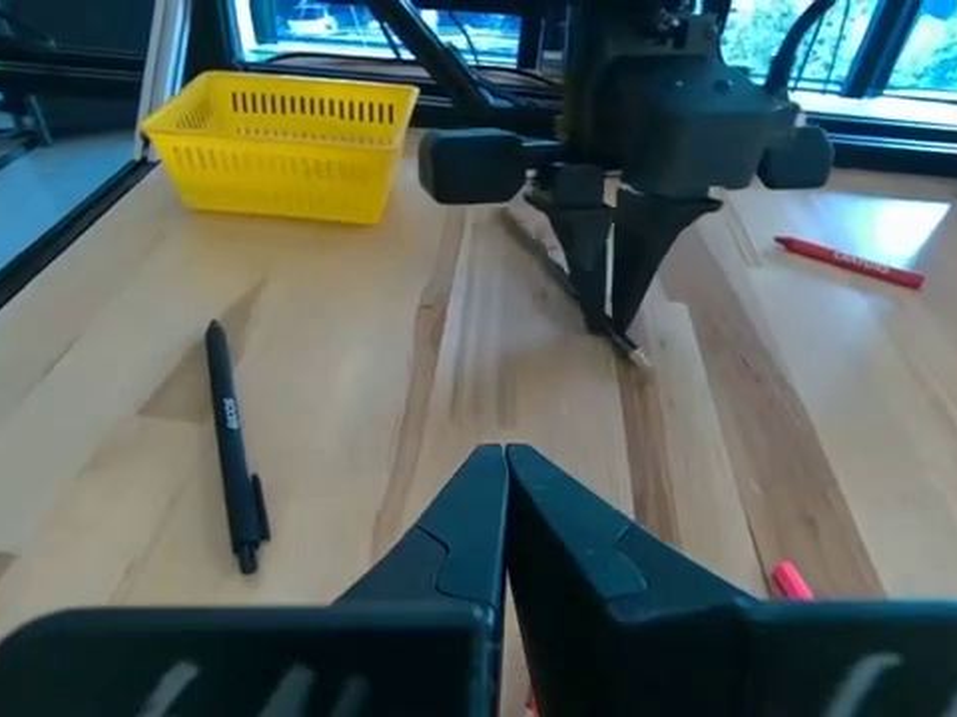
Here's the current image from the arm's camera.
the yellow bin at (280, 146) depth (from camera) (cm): 37.3
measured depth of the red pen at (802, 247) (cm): 41.1
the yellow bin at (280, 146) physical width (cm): 14.6
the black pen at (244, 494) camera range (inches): 9.5
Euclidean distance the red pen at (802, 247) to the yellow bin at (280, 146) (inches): 13.0
